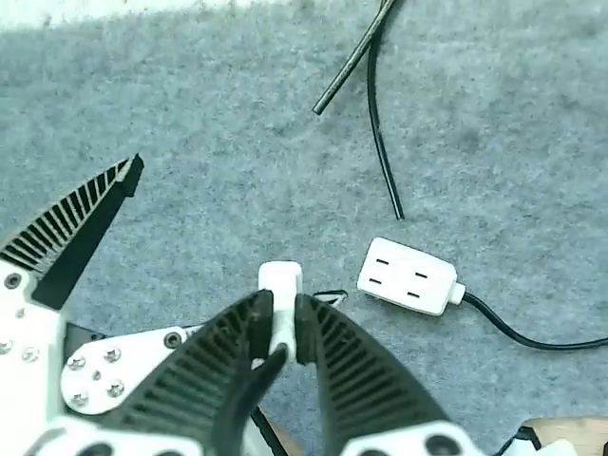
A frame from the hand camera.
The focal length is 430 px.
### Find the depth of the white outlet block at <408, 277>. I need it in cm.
approx. 22.9 cm

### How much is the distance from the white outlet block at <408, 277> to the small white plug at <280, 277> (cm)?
approx. 9.9 cm

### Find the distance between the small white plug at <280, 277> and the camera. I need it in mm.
approx. 153 mm

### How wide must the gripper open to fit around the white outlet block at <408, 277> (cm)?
approx. 3.1 cm

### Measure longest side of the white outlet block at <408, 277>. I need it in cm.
approx. 5.6 cm

